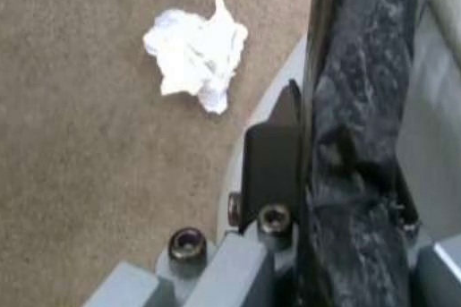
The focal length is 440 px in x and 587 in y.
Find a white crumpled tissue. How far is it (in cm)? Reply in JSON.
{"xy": [196, 53], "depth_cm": 42.7}
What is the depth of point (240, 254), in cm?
8.5
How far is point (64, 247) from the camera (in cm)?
37.4
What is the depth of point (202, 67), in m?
0.421
